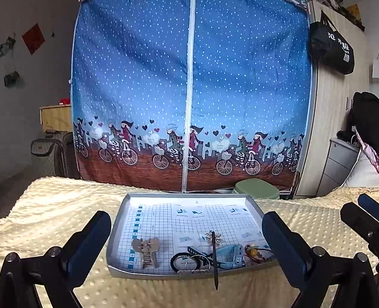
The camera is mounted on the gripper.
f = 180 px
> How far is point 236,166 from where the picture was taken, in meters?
approx. 1.03 meters
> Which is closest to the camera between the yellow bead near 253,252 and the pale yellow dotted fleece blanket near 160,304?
the pale yellow dotted fleece blanket
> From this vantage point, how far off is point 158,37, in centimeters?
approx. 83 centimeters
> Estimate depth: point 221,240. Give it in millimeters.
approx. 368 millimeters
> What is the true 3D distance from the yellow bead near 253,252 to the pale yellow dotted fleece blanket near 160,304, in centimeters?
approx. 21 centimeters
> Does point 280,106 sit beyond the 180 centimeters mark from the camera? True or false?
false
